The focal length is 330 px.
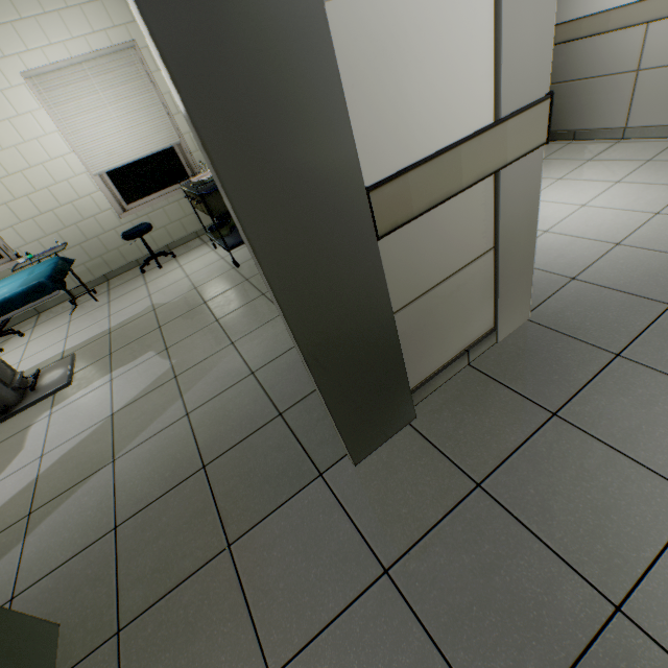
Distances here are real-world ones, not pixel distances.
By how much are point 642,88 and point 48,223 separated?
7072mm

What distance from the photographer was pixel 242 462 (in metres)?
1.81

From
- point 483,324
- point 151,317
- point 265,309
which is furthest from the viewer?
point 151,317

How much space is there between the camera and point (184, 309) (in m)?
3.53

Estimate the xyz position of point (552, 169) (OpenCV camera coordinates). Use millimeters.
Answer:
(2327, -1750, 3555)

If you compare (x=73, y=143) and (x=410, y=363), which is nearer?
(x=410, y=363)

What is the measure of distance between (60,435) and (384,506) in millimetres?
2472

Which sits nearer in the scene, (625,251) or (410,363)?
(410,363)

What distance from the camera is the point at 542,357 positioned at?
178cm

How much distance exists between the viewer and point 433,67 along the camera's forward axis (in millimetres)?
1061

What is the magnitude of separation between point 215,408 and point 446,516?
5.01 feet

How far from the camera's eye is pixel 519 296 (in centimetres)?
186

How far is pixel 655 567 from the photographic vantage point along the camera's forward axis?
3.46 ft

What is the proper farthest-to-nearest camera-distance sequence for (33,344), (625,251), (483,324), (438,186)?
(33,344) → (625,251) → (483,324) → (438,186)

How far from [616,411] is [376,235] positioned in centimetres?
131

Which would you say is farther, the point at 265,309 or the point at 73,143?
the point at 73,143

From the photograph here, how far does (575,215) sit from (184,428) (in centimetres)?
339

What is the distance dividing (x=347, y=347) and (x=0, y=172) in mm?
5398

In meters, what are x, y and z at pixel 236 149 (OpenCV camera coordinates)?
(-0.23, -0.44, 0.80)

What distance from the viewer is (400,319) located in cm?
146

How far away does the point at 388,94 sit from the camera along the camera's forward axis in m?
1.02

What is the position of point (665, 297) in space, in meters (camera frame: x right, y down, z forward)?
(1.83, -0.20, 1.84)

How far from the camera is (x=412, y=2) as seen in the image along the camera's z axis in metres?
0.95
